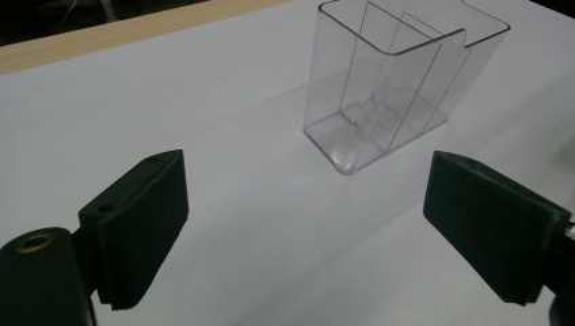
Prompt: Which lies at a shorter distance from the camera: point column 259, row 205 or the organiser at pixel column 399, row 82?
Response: Of point column 259, row 205 and the organiser at pixel column 399, row 82, the shallower in depth is the organiser at pixel column 399, row 82.

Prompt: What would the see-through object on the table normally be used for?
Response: Holding and sorting small items

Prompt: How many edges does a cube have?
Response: Twelve

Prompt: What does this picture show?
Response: A clear plastic container with dividers stands on a white table, with two dark gripper fingers open in front of it.

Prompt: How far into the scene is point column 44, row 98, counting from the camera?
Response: Relative to the camera, point column 44, row 98 sits at a depth of 25.8 cm.

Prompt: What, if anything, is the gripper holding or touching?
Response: The gripper isn't holding or touching anything.

